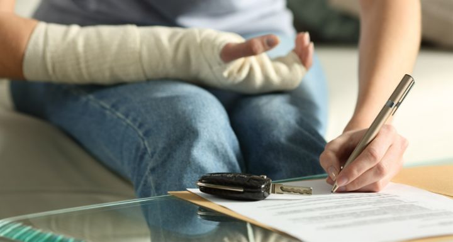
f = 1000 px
The direct distance between the blue jeans @ x=187, y=127 and the silver pen @ x=380, y=118 works out to 23.8 cm.
Between the pen clip @ x=402, y=97 and pixel x=227, y=181, the distance is 19.8 cm.
Of the black car key fob and the blue jeans, the more remote from the camera is the blue jeans.
In terms of distance to the camera, between pixel x=267, y=92 and the silver pen @ x=380, y=118 the larger belongs to pixel x=267, y=92.
Between pixel x=277, y=0 and the pen clip, the one lying at greater depth is pixel x=277, y=0.
The depth of pixel x=227, y=181 is 95.0 cm.
